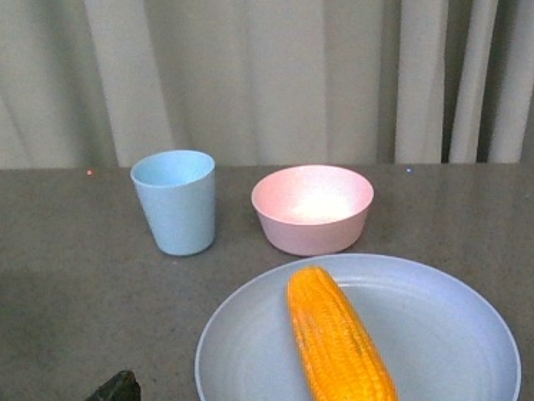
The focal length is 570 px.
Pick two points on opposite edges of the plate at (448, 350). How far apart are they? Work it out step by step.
True size ≈ 22.1 cm
Edges: (195, 373), (520, 373)
Size in the image = 520 - 195 = 325 px
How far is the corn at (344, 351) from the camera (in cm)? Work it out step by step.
True size ≈ 4.7 cm
Edges: (304, 365), (372, 343)
Size in the image = √((372 - 304)² + (365 - 343)²) = 71 px
Distance from the camera = focal length · true size / size in the image = 570 · 4.7 / 71 = 37.7 cm
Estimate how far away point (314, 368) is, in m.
0.372
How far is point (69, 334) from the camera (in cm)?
46.5
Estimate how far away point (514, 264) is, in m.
0.545
